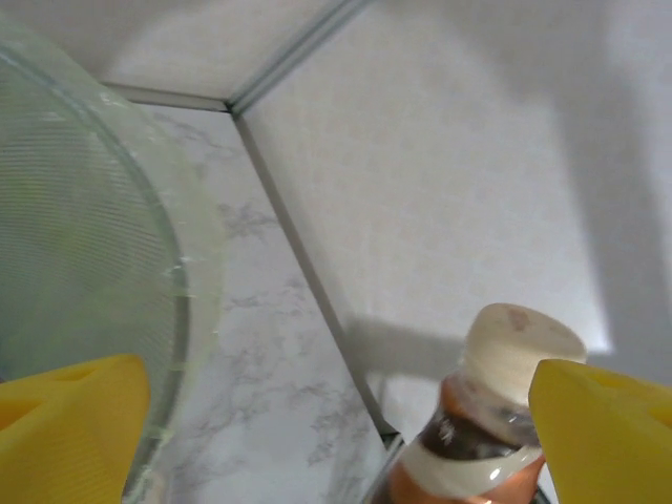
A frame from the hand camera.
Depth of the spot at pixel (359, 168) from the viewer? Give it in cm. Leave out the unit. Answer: 73.6
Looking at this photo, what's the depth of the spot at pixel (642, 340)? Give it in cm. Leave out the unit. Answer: 56.6
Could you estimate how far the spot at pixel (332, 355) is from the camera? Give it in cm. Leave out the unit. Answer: 74.1
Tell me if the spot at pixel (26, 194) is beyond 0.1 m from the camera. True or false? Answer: True
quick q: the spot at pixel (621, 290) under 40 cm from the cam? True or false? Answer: False
